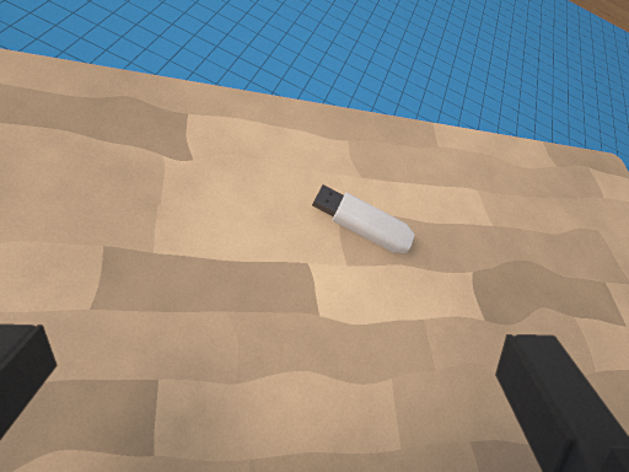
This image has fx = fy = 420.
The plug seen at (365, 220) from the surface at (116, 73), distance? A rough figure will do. 15 cm
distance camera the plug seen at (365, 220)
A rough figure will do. 20 cm
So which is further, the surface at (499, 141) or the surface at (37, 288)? the surface at (499, 141)
